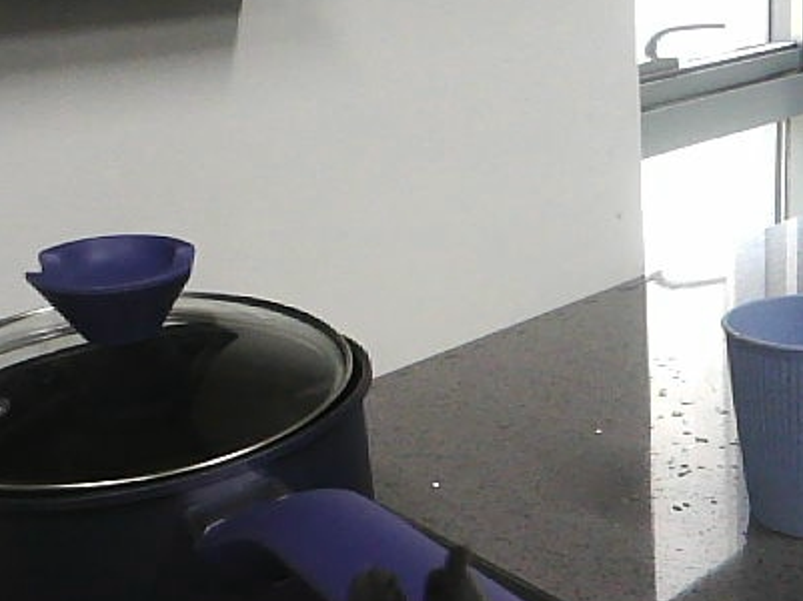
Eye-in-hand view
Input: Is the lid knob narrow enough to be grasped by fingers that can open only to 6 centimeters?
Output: yes
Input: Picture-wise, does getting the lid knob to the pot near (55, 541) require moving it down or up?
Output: down
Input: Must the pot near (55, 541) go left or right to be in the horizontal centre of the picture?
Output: right
